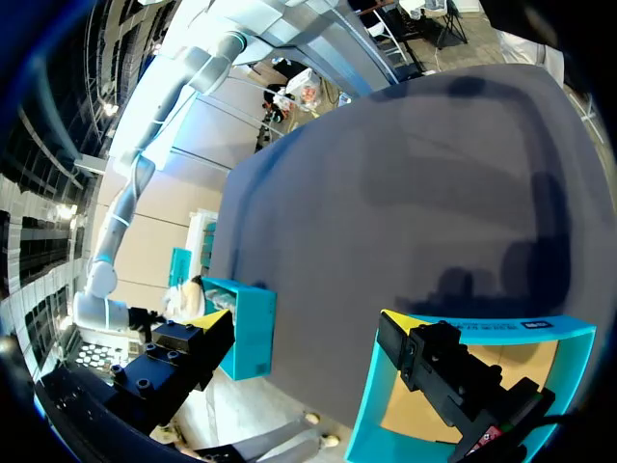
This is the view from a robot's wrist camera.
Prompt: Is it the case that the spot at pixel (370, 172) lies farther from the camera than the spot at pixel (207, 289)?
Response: no

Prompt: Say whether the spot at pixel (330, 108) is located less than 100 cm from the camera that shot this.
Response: no

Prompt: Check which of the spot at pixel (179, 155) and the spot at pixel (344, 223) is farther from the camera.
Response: spot at pixel (179, 155)

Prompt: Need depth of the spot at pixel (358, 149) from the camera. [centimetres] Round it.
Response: 52

